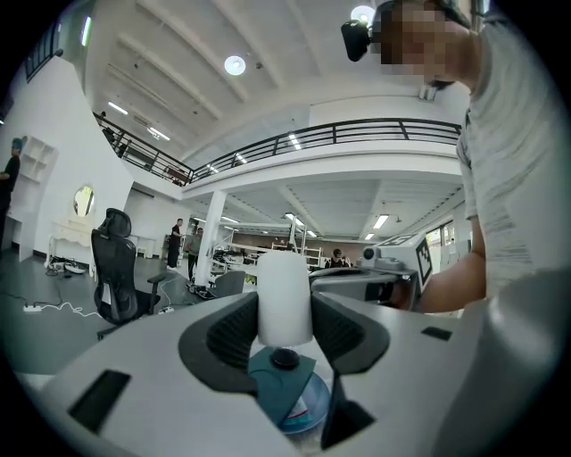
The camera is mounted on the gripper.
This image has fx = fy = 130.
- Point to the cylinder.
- (284, 299)
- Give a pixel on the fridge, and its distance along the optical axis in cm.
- Not visible
